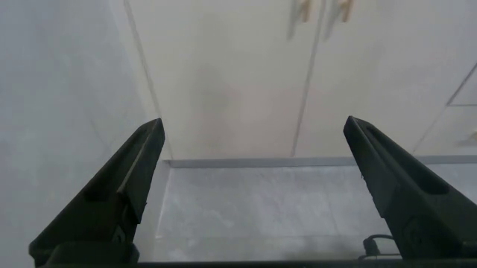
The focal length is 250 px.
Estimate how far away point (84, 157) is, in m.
0.409
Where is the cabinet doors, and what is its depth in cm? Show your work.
Position in the image: (246, 74)
Edge pixels: (153, 79), (306, 79)
Apparent size = 306 - 153 = 153 px
Real size ≈ 37.9 cm
Depth = focal length × real size / apparent size = 250 × 37.9 / 153 = 61.9 cm
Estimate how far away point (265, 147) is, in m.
0.768
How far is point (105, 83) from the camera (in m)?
0.463
